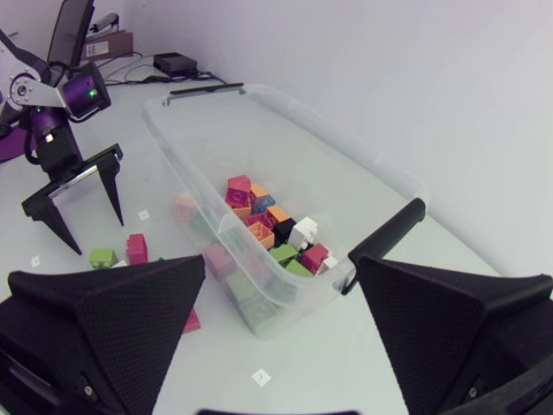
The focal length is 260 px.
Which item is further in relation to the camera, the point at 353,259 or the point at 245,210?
the point at 245,210

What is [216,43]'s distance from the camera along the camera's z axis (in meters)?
0.842

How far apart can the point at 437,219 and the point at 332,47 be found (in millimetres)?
466

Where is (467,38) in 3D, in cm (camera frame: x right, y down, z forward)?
(34.5, -30.2, 30.5)

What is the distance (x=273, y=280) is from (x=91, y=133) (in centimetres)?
62.6

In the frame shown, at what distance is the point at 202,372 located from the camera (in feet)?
0.743

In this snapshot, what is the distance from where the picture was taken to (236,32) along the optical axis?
74.2 cm

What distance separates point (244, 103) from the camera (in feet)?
1.149

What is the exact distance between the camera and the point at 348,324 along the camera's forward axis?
297mm

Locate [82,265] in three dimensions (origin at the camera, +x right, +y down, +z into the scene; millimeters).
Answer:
(-263, 82, 278)

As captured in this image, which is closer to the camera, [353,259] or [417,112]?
[353,259]

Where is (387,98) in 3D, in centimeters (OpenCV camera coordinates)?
(23.7, -23.1, 48.9)

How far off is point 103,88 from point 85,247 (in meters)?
0.219

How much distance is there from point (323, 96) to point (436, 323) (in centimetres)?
64.3

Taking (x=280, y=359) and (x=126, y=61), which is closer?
(x=280, y=359)

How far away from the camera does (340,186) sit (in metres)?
0.305

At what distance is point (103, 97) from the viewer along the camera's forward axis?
26.2 centimetres

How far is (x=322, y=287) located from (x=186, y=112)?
27.0 centimetres

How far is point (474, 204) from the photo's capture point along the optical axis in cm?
42.2

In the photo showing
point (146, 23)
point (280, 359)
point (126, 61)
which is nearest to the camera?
point (280, 359)

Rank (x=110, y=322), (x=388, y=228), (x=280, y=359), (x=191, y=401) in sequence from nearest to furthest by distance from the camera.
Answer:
(x=110, y=322), (x=388, y=228), (x=191, y=401), (x=280, y=359)

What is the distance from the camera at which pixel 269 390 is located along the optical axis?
22.5cm

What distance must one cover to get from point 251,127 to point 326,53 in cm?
34.0
